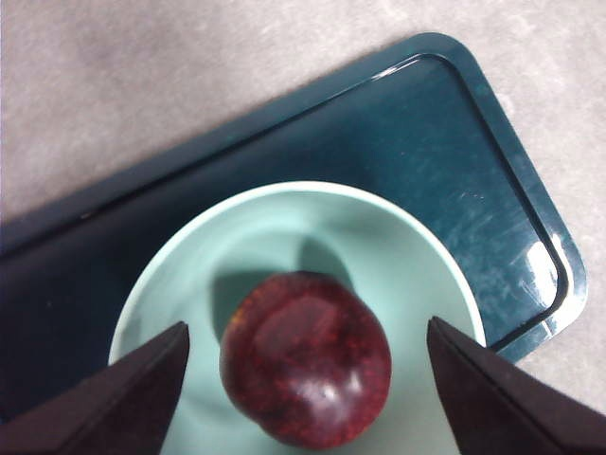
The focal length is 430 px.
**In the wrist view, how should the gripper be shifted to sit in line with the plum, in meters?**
Left 0.002 m, then down 0.016 m

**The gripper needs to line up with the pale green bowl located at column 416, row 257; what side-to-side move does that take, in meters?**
Right 0.039 m

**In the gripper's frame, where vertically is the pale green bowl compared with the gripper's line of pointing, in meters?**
Up 0.004 m

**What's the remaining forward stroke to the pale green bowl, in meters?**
0.043 m

